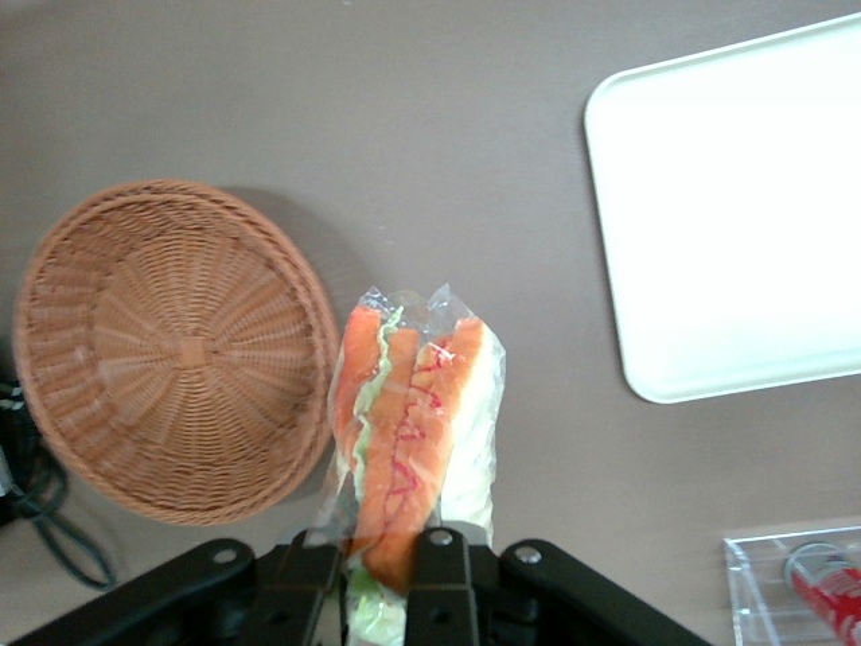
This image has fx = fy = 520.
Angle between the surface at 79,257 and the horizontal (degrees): 59 degrees
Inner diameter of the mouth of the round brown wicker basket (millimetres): 274 mm
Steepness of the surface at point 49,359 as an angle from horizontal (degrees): 56 degrees
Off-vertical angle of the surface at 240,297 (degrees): 89 degrees
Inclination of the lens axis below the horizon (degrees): 79 degrees
